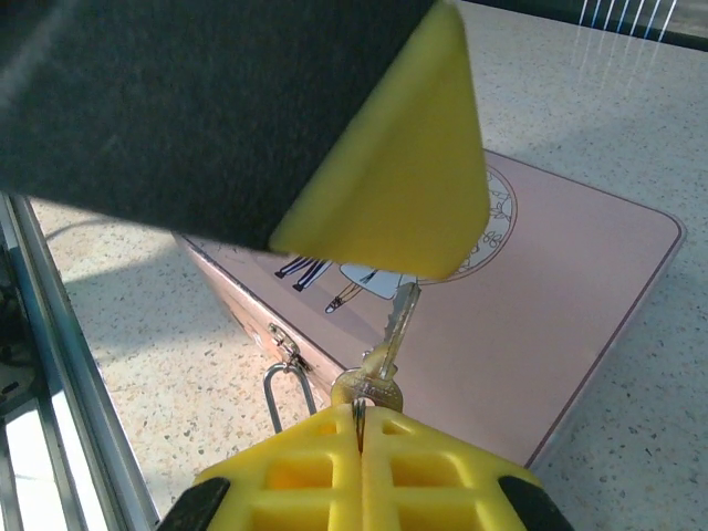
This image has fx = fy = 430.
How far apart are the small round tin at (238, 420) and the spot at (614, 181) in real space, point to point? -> Small round tin not visible
Find the depth of the spot at (575, 91). -> Roughly 48.1 cm
is the spot at (357, 431) further away than 4 cm from cam
(yes/no) -> Yes
